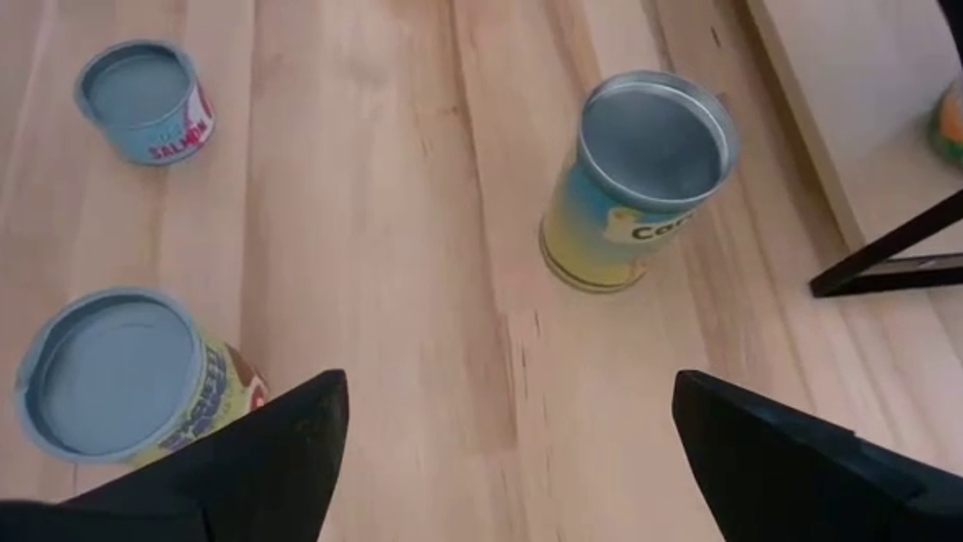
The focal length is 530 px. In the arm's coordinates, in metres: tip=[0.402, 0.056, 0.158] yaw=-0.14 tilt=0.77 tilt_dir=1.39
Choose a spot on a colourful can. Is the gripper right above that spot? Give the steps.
Colourful can: at (136, 383)
Spot straight below the gripper: (480, 468)
Gap right in the image: about -0.130 m
Gap up in the image: about 0.021 m
Image right, in the arm's axes = (cos(yaw), sin(yaw)) = (cos(-0.14), sin(-0.14)) = (0.990, -0.140)
Image up, in the arm's axes = (-sin(yaw), cos(yaw)) = (0.140, 0.990)
Move = gap right * image right + gap up * image up = -0.130 * (0.990, -0.140) + 0.021 * (0.140, 0.990) = (-0.126, 0.039) m
Target = tip + move = (0.402, 0.056) + (-0.126, 0.039) = (0.276, 0.095) m
Distance to move = sqrt((-0.126)^2 + 0.039^2) = 0.132 m
Lined up (within 0.02 m)? 0.132 >= 0.02, so no
